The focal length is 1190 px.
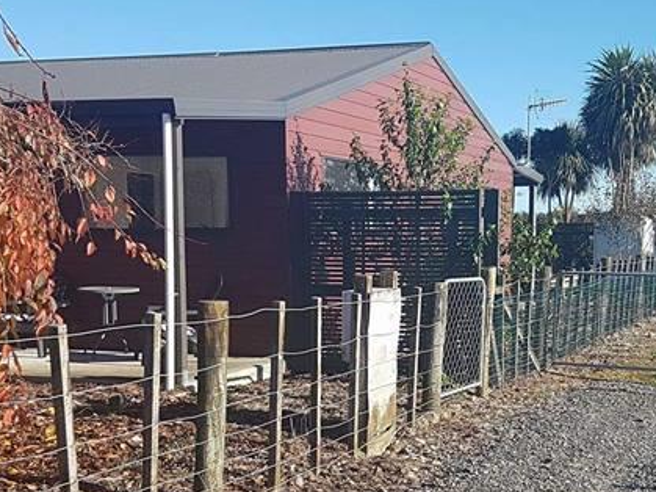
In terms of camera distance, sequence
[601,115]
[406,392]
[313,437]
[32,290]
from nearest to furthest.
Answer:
1. [32,290]
2. [313,437]
3. [406,392]
4. [601,115]

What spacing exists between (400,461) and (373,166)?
842 cm

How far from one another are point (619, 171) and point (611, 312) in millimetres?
35876

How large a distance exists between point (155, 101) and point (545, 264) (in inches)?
316

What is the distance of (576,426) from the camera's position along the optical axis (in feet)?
38.3

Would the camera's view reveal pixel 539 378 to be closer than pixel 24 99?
No

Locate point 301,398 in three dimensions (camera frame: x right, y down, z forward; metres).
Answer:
(-0.27, 1.55, 12.14)

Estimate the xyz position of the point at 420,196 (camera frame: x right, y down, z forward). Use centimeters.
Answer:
(120, -63, 1554)

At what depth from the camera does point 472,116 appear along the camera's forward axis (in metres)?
22.7

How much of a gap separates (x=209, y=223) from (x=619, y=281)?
26.9ft

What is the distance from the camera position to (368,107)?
18.5 meters

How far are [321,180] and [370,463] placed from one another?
25.6 ft

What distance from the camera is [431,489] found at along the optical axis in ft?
29.5

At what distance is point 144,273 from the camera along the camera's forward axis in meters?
16.1

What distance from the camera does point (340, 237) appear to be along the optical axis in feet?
51.9

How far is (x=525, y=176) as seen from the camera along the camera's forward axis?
81.7 feet

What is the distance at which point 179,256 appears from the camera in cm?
1445

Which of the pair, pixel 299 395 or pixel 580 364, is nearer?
pixel 299 395

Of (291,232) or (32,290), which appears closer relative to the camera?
(32,290)

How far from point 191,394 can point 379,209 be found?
4.67 metres

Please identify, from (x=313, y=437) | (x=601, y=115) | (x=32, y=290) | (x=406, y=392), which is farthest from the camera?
(x=601, y=115)

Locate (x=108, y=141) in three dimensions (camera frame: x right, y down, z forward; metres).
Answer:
(-2.78, -1.31, 15.81)

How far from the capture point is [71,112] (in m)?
14.5
